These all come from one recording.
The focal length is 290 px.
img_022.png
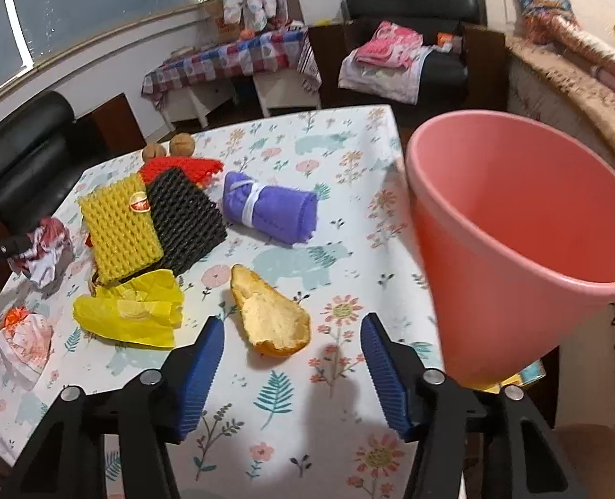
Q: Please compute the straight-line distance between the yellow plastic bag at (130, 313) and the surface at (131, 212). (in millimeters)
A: 83 mm
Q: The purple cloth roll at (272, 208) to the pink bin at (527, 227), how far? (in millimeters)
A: 293 mm
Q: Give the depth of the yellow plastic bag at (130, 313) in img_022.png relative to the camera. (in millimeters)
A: 156 mm
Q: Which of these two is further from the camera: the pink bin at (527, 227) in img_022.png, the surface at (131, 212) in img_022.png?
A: the pink bin at (527, 227) in img_022.png
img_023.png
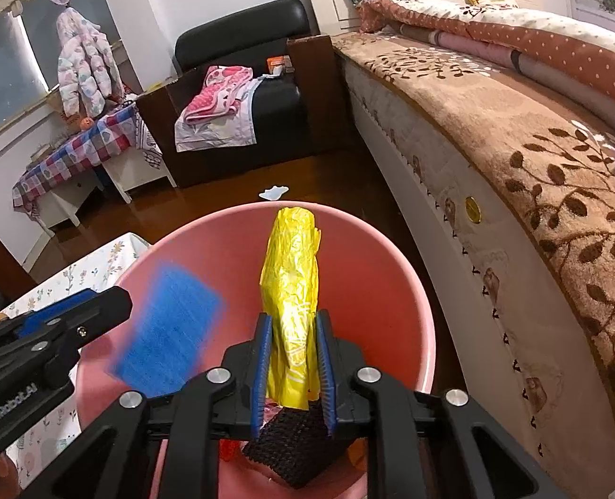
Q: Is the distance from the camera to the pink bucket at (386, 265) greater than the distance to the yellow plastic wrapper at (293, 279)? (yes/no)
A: yes
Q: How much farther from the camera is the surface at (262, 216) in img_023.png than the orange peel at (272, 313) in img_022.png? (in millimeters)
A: 64 mm
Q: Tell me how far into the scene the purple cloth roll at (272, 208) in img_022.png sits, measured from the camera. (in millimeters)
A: 202 mm
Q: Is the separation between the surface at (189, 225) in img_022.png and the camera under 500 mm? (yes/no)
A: yes
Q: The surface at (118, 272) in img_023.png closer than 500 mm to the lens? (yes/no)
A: yes
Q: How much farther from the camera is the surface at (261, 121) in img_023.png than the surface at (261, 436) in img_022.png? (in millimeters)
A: 1033 mm
